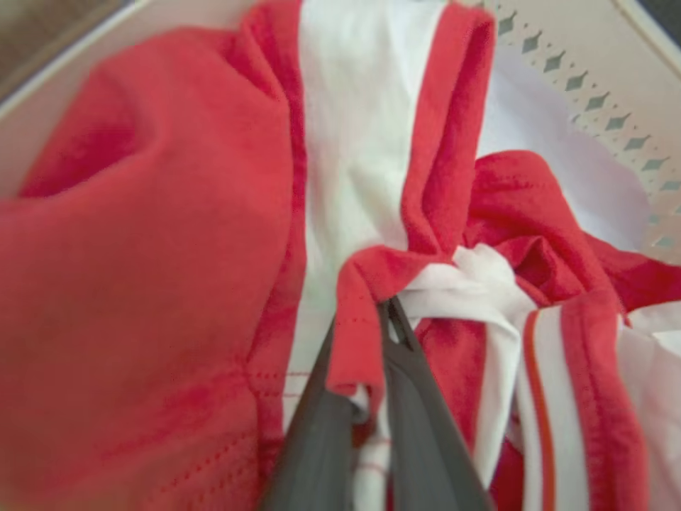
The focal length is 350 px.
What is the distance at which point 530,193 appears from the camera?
0.423 feet

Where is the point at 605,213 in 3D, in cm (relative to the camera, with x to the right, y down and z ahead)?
(13.3, -2.2, 16.4)

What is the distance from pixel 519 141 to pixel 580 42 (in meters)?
0.046

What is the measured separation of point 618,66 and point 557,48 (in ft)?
0.079

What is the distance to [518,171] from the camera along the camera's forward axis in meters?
0.134

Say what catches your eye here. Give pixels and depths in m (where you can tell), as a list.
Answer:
- clothing (191, 212)
- perforated basket wall (616, 141): 0.142 m

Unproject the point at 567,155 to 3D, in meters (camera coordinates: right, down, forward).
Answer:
(0.110, -0.049, 0.160)

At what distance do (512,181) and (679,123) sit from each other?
0.221 ft

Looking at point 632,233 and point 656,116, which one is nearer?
point 656,116

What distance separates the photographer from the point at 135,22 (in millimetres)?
89

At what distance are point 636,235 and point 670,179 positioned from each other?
1.33 inches

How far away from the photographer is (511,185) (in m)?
0.133

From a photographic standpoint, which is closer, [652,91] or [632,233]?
[652,91]

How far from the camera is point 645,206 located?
148mm

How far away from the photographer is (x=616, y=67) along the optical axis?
12.5 cm

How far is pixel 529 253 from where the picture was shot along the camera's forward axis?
12.5cm

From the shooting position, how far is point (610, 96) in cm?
13.3
